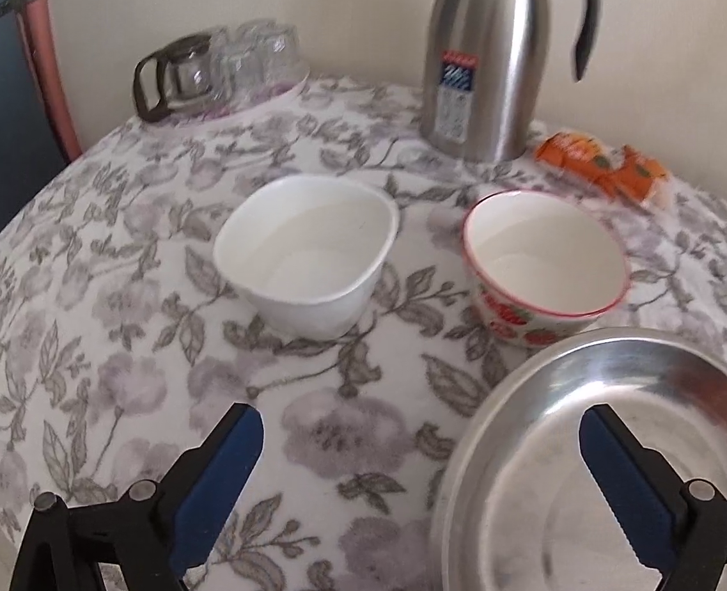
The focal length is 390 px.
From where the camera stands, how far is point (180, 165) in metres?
0.412

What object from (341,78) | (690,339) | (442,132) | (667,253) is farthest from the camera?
(341,78)

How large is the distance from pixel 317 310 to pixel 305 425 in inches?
2.77

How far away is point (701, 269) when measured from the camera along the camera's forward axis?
27.2 cm

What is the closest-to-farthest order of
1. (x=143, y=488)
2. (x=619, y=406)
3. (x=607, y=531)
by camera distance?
(x=143, y=488)
(x=607, y=531)
(x=619, y=406)

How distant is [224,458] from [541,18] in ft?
1.338

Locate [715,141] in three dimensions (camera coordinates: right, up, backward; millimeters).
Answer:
(472, 219, -342)

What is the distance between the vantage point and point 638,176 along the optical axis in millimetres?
316

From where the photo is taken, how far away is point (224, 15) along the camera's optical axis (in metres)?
0.560

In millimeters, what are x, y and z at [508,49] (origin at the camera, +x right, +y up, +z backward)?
(126, 230, -294)

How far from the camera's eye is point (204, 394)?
0.239m

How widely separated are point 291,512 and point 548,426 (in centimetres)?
15.0

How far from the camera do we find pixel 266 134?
1.441ft

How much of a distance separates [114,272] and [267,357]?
7.33 inches

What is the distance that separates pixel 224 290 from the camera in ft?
0.957

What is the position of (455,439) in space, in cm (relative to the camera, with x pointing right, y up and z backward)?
(5.2, -8.4, -21.5)

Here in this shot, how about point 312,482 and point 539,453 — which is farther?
point 312,482

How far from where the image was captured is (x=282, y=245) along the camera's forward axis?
0.303 meters

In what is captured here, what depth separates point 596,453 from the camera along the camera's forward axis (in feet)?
0.280

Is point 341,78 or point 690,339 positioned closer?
point 690,339

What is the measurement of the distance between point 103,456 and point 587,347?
0.311m

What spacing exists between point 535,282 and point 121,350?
12.77 inches

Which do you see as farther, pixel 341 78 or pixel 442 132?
pixel 341 78
